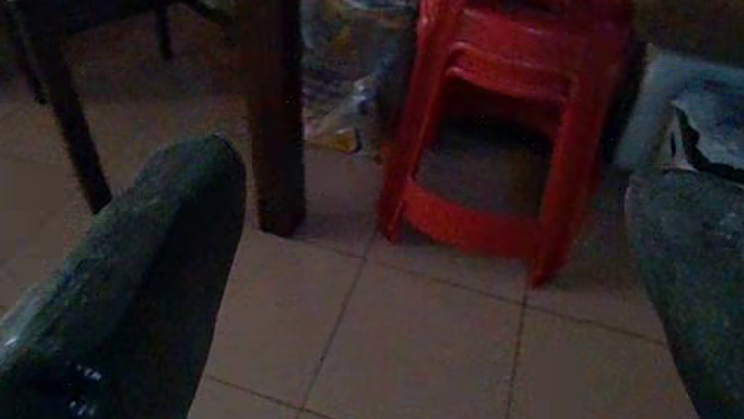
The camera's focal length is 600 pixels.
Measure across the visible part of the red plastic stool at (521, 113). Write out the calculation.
Physical size ~ 27.8 cm
Opposite edges: (410, 84), (600, 134)
Size in pixels = sqrt((600 - 410)**2 + (134 - 84)**2) = 196 px
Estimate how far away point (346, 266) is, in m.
1.00
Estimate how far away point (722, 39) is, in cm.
104.0
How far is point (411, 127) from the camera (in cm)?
91.3
